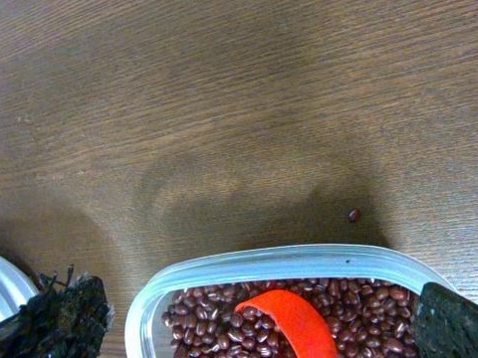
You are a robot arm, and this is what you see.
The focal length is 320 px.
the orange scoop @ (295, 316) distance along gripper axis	0.04 metres
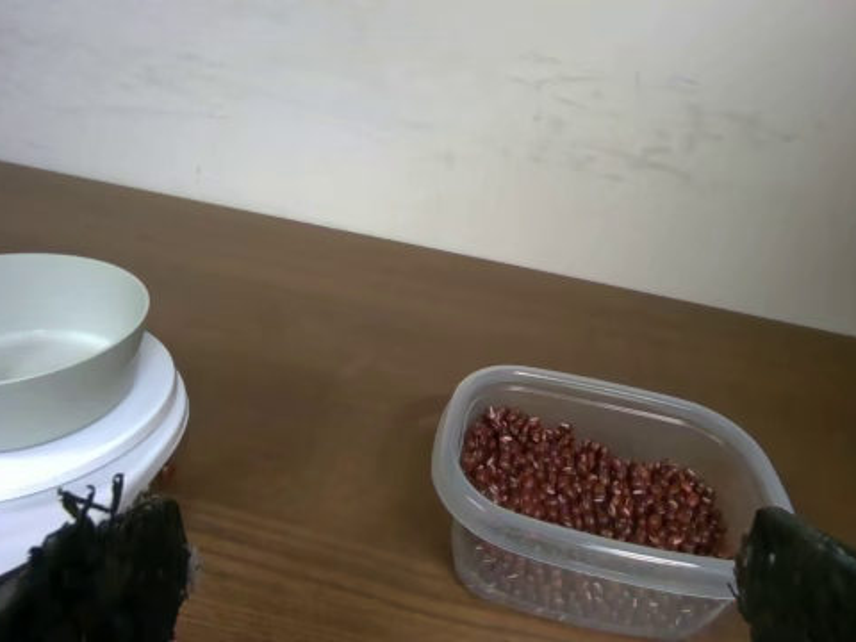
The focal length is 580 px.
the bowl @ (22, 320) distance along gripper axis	0.21 metres
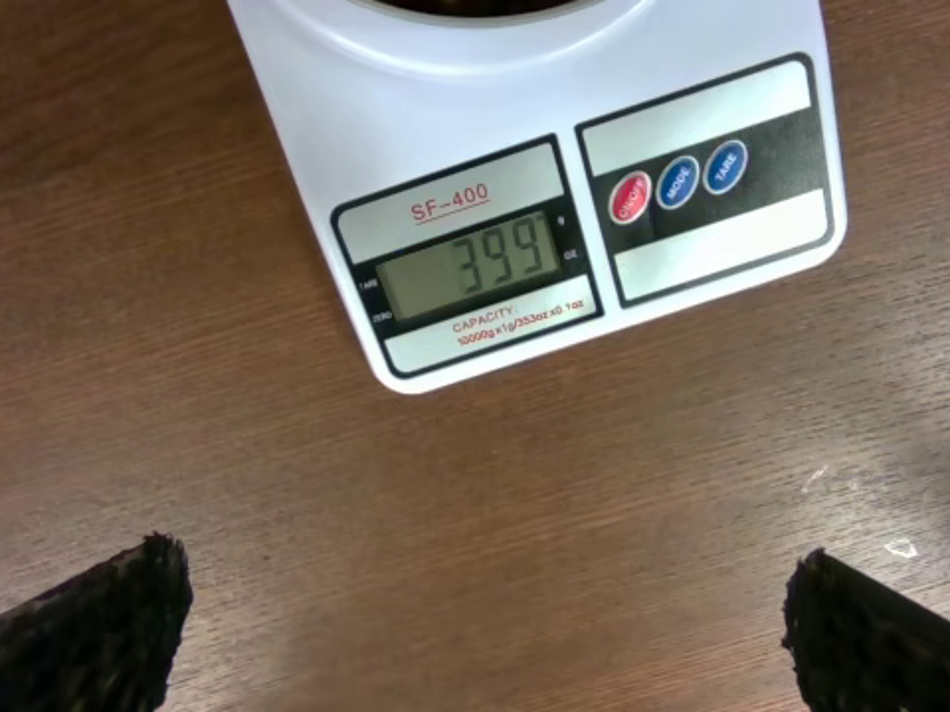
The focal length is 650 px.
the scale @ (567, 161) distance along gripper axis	0.12 metres
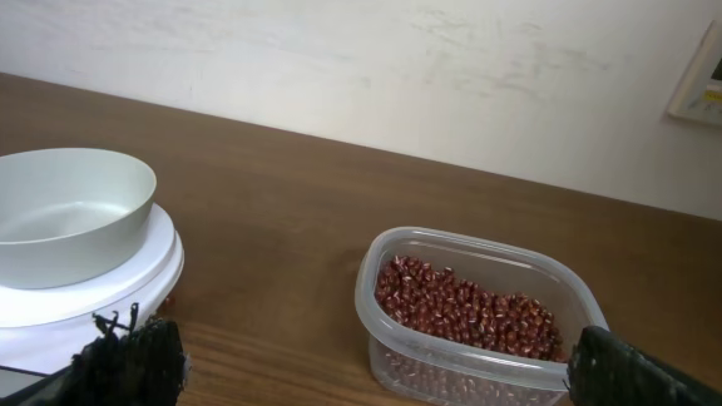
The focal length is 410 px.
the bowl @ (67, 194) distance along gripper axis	0.21 metres
